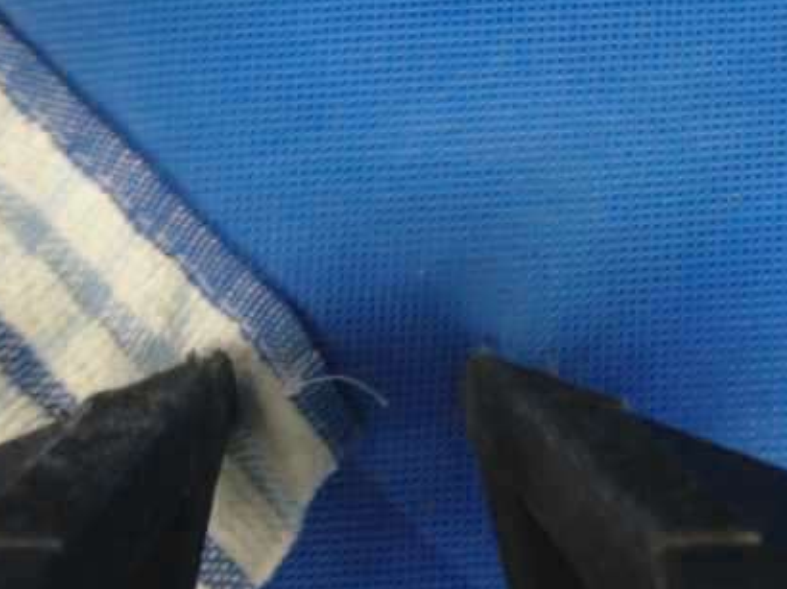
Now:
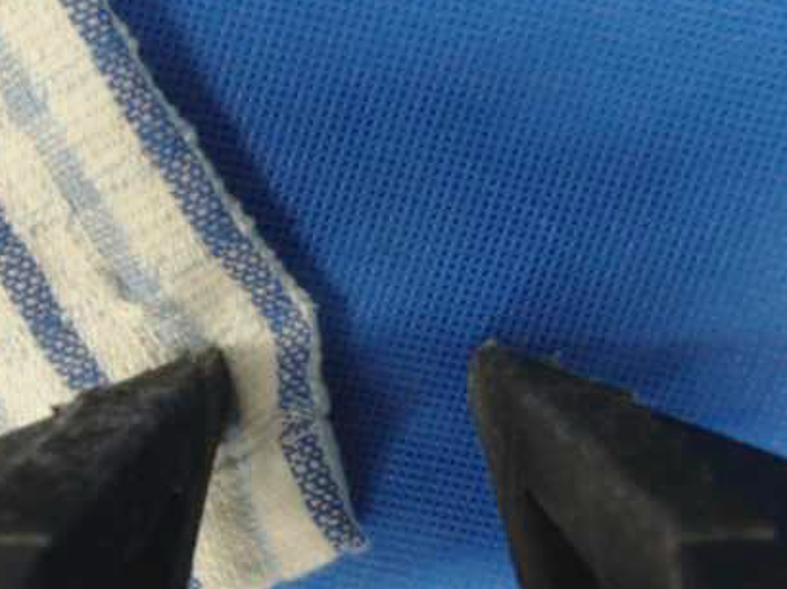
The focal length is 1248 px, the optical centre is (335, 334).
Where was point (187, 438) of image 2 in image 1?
on the gripper
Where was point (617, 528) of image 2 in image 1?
on the gripper
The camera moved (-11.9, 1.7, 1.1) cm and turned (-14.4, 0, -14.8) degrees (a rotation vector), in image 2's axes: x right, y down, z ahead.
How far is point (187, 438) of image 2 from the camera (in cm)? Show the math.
In image 1: it moves with the camera, so can't triangulate
Depth ≈ 14.2 cm
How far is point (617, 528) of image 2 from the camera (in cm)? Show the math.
In image 1: it moves with the camera, so can't triangulate
Depth ≈ 10.6 cm
